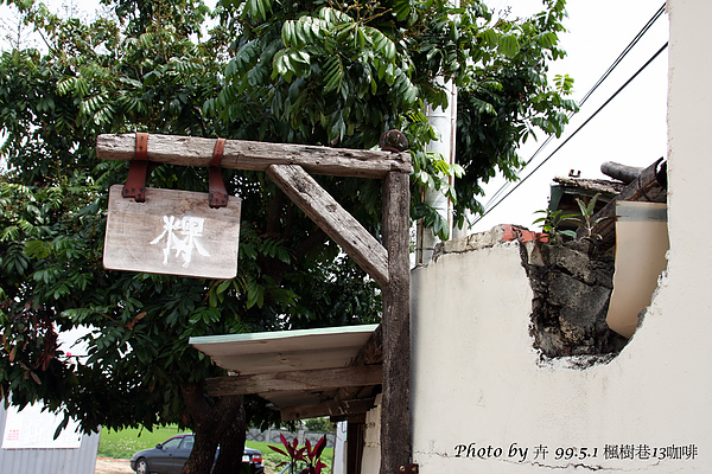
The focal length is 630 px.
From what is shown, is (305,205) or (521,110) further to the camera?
(521,110)

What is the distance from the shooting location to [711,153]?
2.20 meters

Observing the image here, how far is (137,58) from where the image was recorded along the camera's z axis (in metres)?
7.23

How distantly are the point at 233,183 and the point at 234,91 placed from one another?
6.62 ft

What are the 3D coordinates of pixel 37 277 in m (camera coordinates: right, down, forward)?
(-3.07, 0.39, 6.09)

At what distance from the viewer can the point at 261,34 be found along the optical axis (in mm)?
5488

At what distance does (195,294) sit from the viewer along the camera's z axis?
6.24 metres

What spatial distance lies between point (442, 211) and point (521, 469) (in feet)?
12.7

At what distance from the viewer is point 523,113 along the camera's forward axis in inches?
283

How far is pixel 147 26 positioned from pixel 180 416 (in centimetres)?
474

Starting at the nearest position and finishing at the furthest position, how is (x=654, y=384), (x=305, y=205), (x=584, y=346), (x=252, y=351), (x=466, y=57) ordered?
(x=654, y=384) → (x=584, y=346) → (x=305, y=205) → (x=252, y=351) → (x=466, y=57)

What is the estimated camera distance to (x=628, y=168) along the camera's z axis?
5051 mm

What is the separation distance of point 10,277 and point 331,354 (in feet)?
12.9

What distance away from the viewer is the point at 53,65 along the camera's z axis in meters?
7.32

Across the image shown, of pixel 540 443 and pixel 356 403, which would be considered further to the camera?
pixel 356 403

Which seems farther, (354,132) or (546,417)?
(354,132)

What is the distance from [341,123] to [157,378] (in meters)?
3.62

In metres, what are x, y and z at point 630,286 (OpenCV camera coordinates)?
(1.11, 0.20, 2.54)

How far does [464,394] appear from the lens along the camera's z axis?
3012 mm

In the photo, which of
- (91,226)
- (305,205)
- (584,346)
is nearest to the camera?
(584,346)

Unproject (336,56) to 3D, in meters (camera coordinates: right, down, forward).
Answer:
(-0.15, -1.38, 4.82)

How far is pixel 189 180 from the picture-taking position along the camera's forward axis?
625cm

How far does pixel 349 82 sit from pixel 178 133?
2.61 metres
